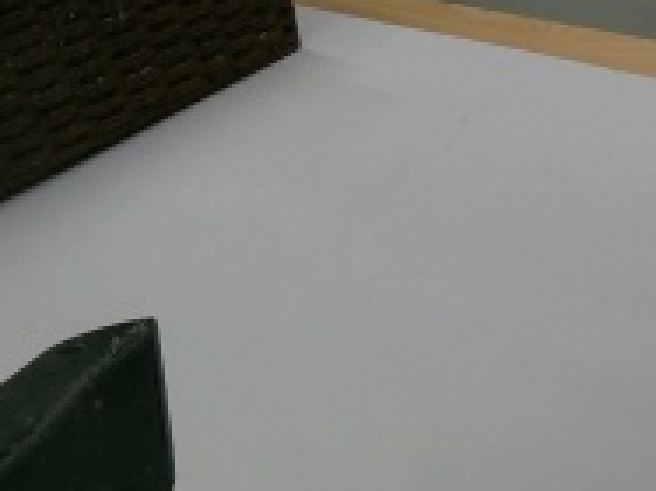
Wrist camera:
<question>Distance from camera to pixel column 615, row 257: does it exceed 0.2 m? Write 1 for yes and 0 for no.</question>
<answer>1</answer>
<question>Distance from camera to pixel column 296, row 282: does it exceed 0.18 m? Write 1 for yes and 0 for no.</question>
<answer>1</answer>
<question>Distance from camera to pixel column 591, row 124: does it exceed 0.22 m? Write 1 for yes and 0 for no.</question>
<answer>1</answer>
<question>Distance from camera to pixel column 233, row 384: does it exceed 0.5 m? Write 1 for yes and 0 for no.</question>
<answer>0</answer>
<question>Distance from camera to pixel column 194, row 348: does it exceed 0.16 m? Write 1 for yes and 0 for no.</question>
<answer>1</answer>
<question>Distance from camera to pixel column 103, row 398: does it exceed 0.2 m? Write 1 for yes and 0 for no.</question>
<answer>0</answer>
